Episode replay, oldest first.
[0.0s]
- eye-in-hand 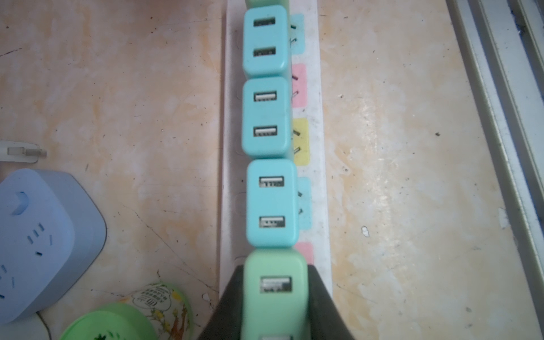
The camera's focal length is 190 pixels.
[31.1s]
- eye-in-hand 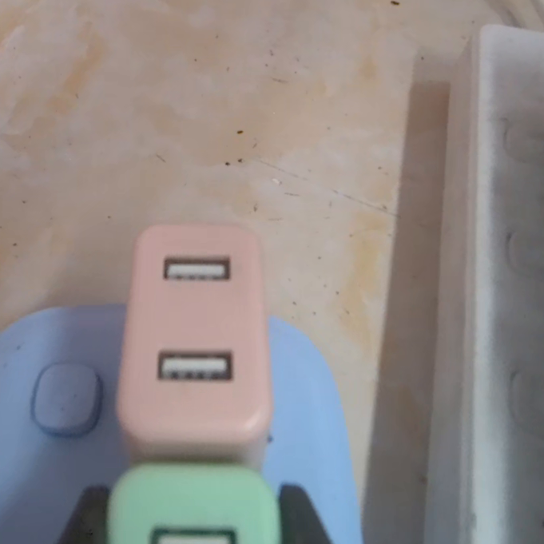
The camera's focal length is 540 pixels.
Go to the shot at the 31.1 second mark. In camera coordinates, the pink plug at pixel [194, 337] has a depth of 3.6 inches.
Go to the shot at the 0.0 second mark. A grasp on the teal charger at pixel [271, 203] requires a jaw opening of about 0.9 inches.
